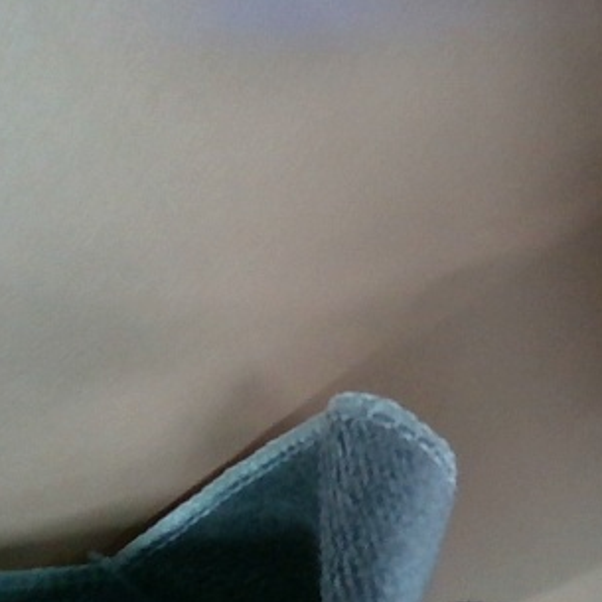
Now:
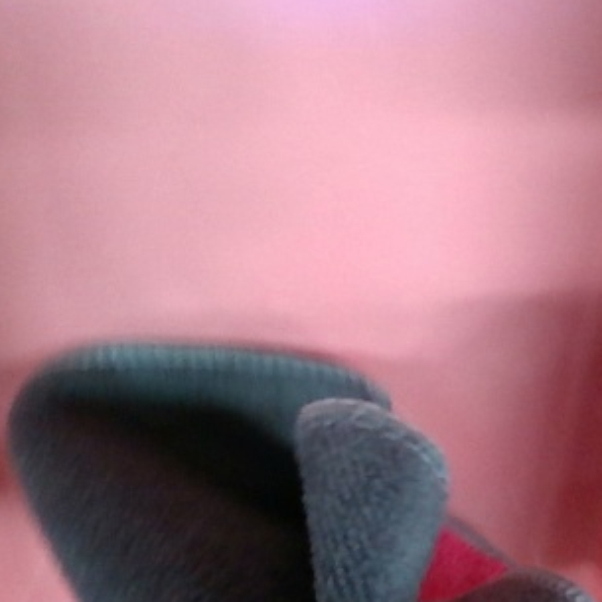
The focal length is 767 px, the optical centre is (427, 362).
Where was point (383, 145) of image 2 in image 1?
out of view
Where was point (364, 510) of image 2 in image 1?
moved
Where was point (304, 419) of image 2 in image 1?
moved
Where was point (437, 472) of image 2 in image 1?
moved
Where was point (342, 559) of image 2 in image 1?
moved
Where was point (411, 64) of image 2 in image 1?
out of view
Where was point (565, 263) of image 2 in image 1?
out of view
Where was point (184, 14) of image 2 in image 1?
out of view
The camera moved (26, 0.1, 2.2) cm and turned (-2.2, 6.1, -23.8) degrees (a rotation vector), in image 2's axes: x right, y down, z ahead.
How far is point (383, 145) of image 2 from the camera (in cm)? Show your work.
Same point in image 1: out of view, so can't triangulate
Estimated depth ~ 19.2 cm
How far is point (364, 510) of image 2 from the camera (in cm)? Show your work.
Same point in image 1: it moved, so can't triangulate
Estimated depth ~ 13.6 cm
